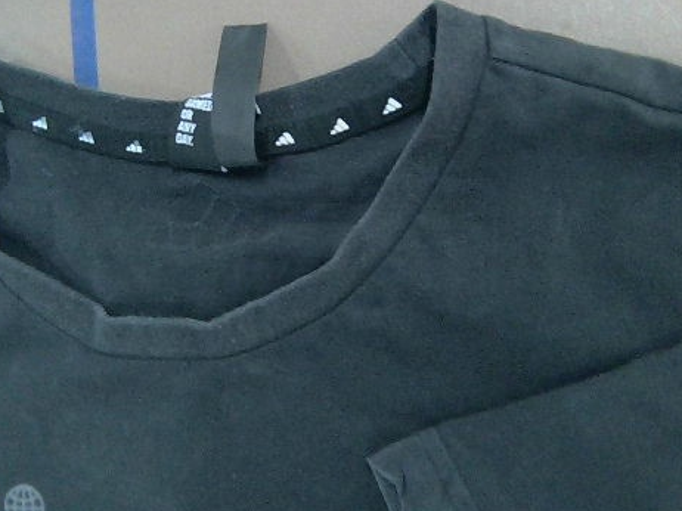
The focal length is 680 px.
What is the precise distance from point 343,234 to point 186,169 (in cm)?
6.2

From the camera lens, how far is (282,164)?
235 mm

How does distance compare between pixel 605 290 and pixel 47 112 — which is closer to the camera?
pixel 605 290

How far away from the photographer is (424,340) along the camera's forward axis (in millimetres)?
228

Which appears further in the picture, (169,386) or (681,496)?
(169,386)

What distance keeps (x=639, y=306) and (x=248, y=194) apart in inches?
5.15

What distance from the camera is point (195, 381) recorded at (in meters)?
0.241

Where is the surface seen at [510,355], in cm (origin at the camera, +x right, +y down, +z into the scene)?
(5.4, 3.2, 22.3)

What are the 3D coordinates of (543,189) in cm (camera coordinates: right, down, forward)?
(6.4, -2.1, 22.1)

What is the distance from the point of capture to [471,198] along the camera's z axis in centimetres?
22.4

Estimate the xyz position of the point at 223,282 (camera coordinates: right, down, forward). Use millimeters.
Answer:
(-41, 10, 237)

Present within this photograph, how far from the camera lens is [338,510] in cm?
23.5

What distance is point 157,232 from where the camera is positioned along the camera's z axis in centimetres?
24.0

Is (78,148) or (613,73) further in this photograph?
(78,148)

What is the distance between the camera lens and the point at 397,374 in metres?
0.230

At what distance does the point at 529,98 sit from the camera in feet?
0.711

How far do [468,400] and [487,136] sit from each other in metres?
0.085

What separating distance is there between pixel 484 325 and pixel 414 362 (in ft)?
0.085

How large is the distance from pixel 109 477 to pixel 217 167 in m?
0.121

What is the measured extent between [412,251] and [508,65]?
2.59 inches

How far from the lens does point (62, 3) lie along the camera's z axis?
0.825 feet
